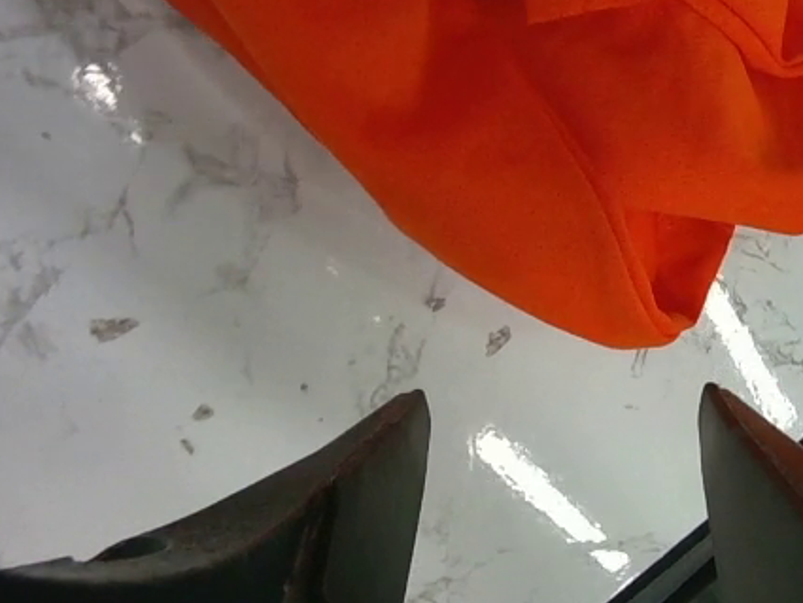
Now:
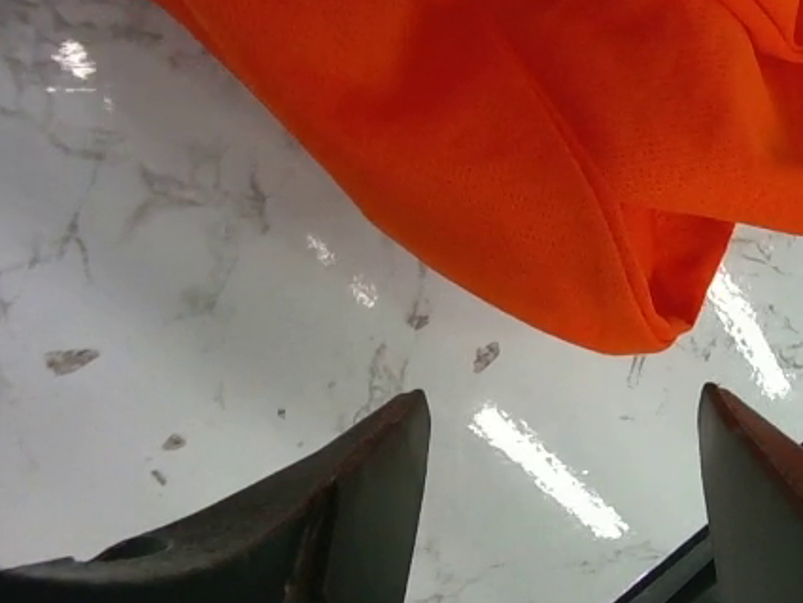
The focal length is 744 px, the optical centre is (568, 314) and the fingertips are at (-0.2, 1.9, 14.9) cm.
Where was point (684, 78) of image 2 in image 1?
[681, 93]
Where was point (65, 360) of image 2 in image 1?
[107, 327]
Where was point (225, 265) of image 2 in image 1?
[258, 242]
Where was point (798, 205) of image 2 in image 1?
[791, 207]
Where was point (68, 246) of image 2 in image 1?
[117, 219]
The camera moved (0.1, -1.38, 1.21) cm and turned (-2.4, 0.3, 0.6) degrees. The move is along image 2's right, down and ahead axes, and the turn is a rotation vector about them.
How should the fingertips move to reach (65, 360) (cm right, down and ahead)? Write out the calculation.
In image 1: (107, 327)
Lens distortion: small
Without the rotation = (107, 327) rotated by (2.4, -0.3, -0.6) degrees = (102, 301)
Shift in y = 301 - 360 = -59 px
Pixels from centre = 301 - 314 = -13 px
Depth = (focal length * move down - pixels from centre * move ahead) / shift = (744 * (-1.38) - (-13) * 1.21) / (-59) = (-1026.72 - (-15.73)) / (-59) = -1010.99 / (-59) = 17.1 cm
Right of the camera = (x - centre x) * depth / focal length = (65 - 568) * 17.1 / 744 = -11.6 cm
Down from the camera = (y - centre y) * depth / focal length = (360 - 314) * 17.1 / 744 = 1.1 cm
Offset = (right, down, depth) - fingertips = (-11.6, 1.1, 17.1) - (-0.2, 1.9, 14.9) = (-11.4, -0.8, 2.2) cm
Would closing now pinch that exact spot? no
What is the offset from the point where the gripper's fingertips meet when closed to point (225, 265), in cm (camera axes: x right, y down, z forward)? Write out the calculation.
In image 1: (258, 242)
Lens distortion: small
Without the rotation = (258, 242) rotated by (2.4, -0.3, -0.6) degrees = (251, 214)
Shift in y = 214 - 265 = -51 px
Pixels from centre = 214 - 314 = -100 px
Depth = (focal length * move down - pixels from centre * move ahead) / shift = (744 * (-1.38) - (-100) * 1.21) / (-51) = (-1026.72 - (-121)) / (-51) = -905.72 / (-51) = 17.8 cm
Right of the camera = (x - centre x) * depth / focal length = (225 - 568) * 17.8 / 744 = -8.2 cm
Down from the camera = (y - centre y) * depth / focal length = (265 - 314) * 17.8 / 744 = -1.2 cm
Offset = (right, down, depth) - fingertips = (-8.2, -1.2, 17.8) - (-0.2, 1.9, 14.9) = (-8.0, -3.1, 2.9) cm
Would closing now pinch that exact spot? no
